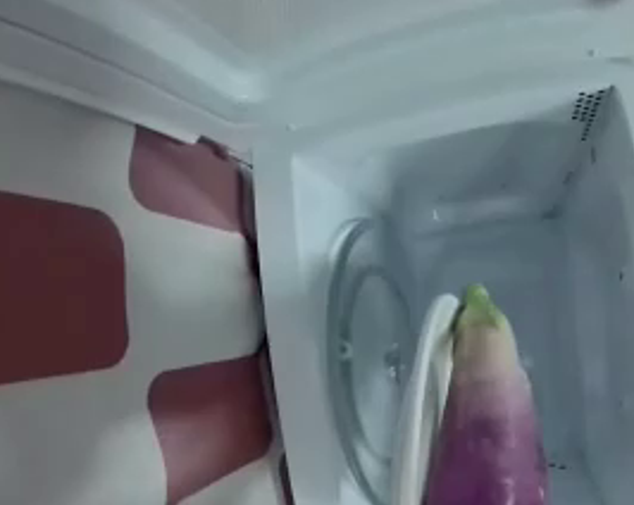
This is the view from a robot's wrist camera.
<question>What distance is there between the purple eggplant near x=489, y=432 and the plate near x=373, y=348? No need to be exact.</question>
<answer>16 centimetres.</answer>
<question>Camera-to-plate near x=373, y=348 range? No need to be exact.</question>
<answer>26 centimetres.</answer>
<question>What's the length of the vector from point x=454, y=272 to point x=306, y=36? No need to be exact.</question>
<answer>32 centimetres.</answer>
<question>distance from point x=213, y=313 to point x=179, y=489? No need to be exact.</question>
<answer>9 centimetres.</answer>
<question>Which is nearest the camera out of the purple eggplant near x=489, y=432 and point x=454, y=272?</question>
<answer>The purple eggplant near x=489, y=432.</answer>
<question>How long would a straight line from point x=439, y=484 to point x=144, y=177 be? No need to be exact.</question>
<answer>19 centimetres.</answer>
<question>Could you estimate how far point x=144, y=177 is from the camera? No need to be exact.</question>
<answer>18 centimetres.</answer>
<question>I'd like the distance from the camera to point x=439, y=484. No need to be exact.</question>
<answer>10 centimetres.</answer>
